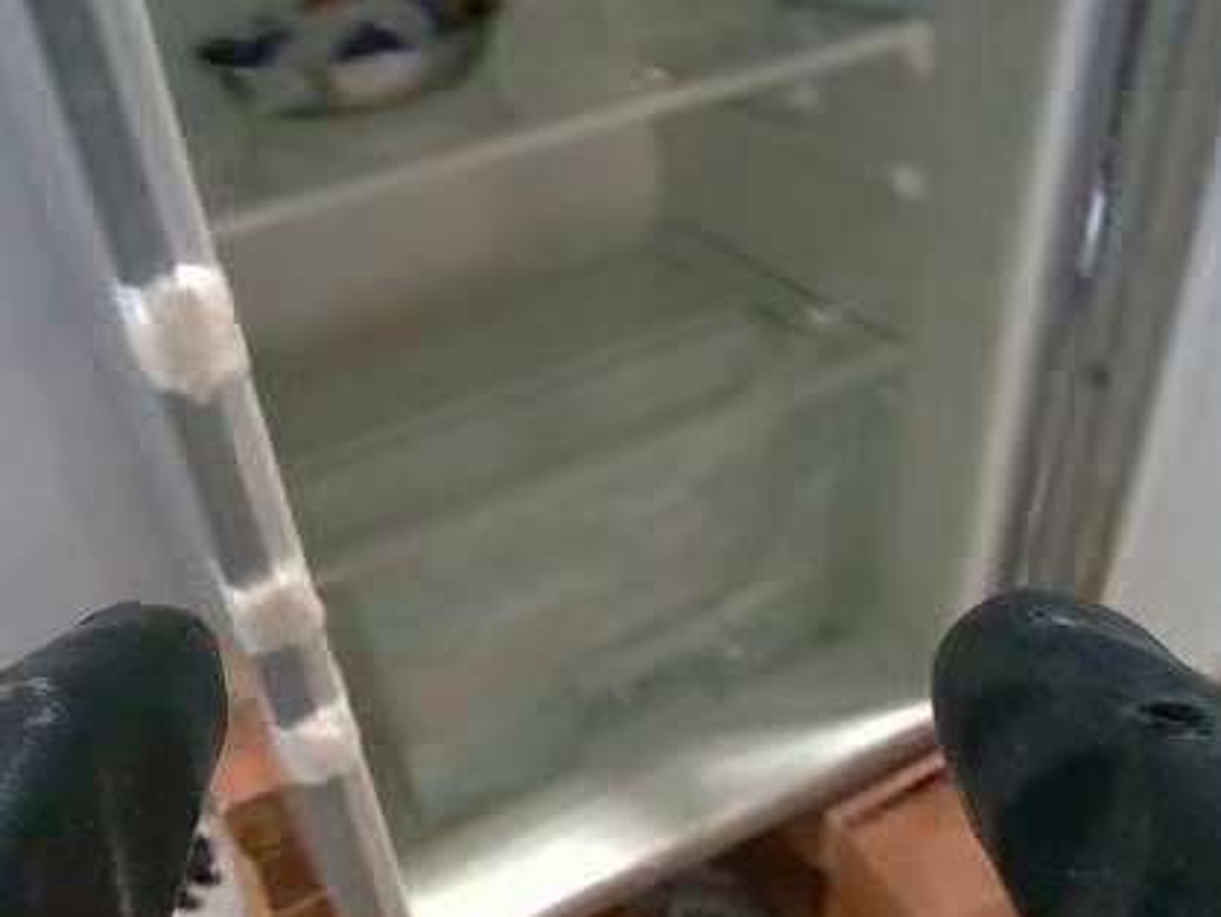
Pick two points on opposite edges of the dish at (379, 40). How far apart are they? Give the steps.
Real size ~ 14.1 cm
Edge pixels: (196, 54), (488, 32)
Size in the image = sqrt((488 - 196)**2 + (54 - 32)**2) = 293 px
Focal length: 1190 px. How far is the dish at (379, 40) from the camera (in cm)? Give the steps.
Depth = focal length * real size / size in the image = 1190 * 14.1 / 293 = 57.3 cm
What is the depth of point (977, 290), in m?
0.619
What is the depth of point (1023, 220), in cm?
57.2
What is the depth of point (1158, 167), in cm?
51.8
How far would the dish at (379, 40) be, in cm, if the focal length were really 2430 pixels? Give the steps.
Depth = focal length * real size / size in the image = 2430 * 14.1 / 293 = 116.9 cm
